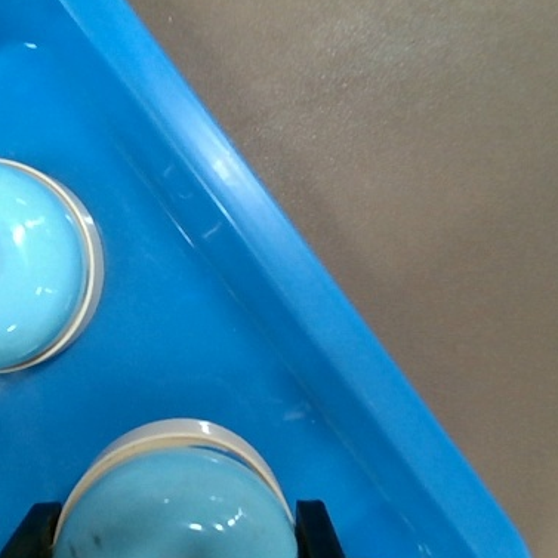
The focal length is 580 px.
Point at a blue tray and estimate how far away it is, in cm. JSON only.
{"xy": [330, 329], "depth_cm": 15.2}
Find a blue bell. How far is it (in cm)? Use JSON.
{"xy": [176, 549], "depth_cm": 11.9}
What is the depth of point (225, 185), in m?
0.150
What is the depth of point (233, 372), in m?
0.184
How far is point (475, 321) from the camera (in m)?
0.186
